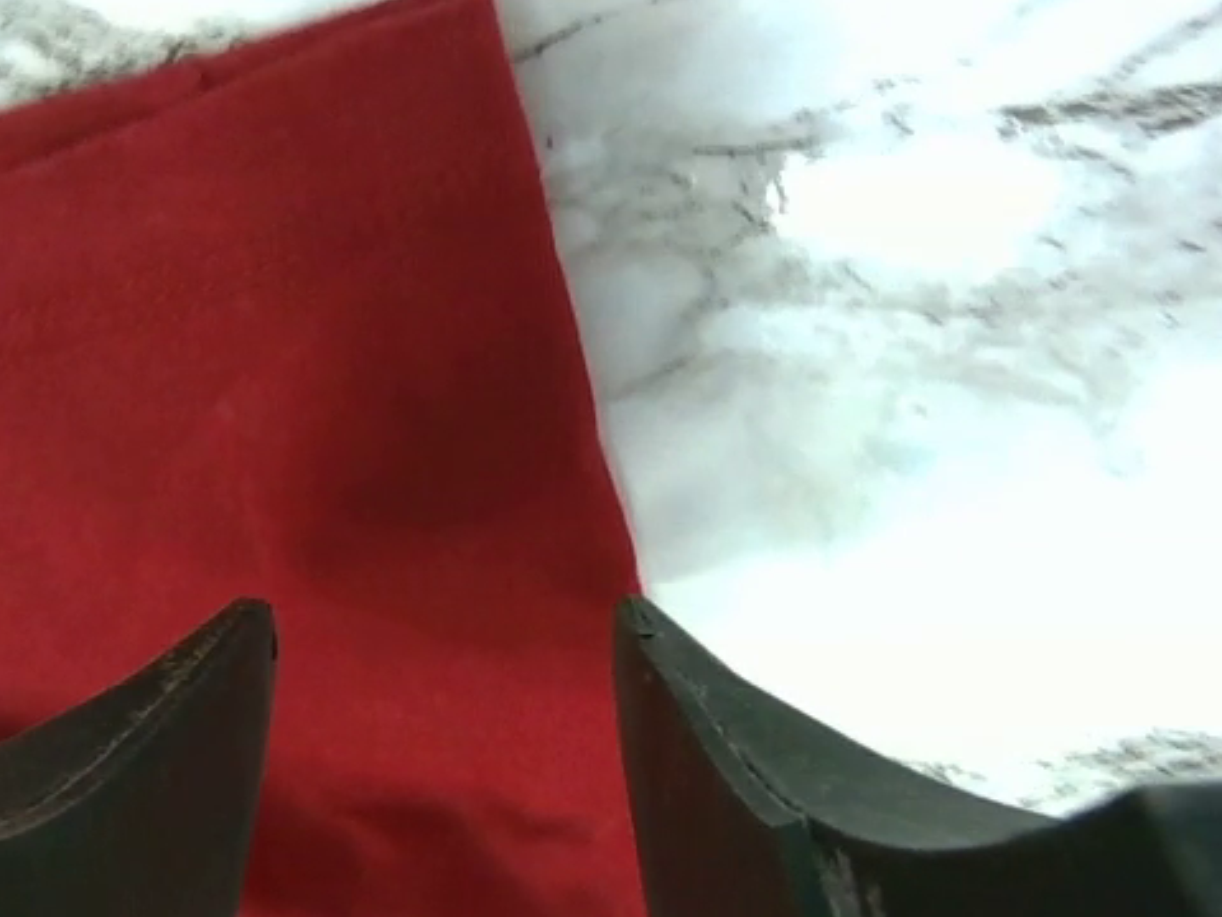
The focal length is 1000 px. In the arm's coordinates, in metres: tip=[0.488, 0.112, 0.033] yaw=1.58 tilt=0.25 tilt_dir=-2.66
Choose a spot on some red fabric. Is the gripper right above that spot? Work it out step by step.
Red fabric: at (42, 380)
Going straight down, the gripper lands at: (445, 588)
Gap right in the image ≈ -0.055 m
Gap up in the image ≈ 0.035 m
Image right, in the arm's axes = (cos(yaw), sin(yaw)) = (cos(1.58), sin(1.58)) = (-0.009, 1.000)
Image up, in the arm's axes = (-sin(yaw), cos(yaw)) = (-1.000, -0.009)
Move = gap right * image right + gap up * image up = -0.055 * (-0.009, 1.000) + 0.035 * (-1.000, -0.009) = (-0.035, -0.055) m
Target = tip + move = (0.488, 0.112) + (-0.035, -0.055) = (0.453, 0.057) m
Distance to move = sqrt((-0.035)^2 + (-0.055)^2) = 0.065 m
Lined up (within 0.02 m)? 0.065 >= 0.02, so no
